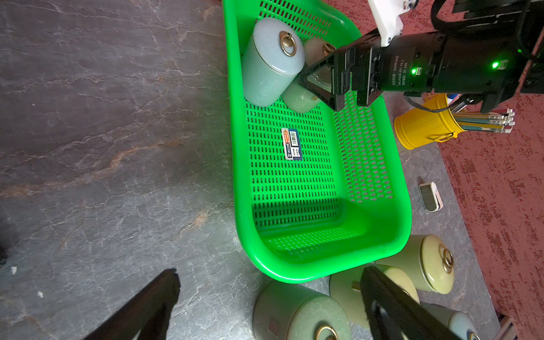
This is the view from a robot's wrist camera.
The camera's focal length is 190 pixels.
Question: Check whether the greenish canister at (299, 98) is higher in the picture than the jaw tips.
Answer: Yes

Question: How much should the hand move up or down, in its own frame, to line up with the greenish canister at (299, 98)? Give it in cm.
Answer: Up: 4.1 cm

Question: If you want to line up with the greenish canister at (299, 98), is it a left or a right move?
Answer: Right

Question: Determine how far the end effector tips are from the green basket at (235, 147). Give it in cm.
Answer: 11.3 cm

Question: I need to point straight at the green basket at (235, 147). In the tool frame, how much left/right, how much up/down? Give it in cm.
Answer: Left: 3.2 cm, then up: 2.4 cm

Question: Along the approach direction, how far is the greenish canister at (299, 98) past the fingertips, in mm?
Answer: 279 mm

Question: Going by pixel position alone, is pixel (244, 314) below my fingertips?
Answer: Yes

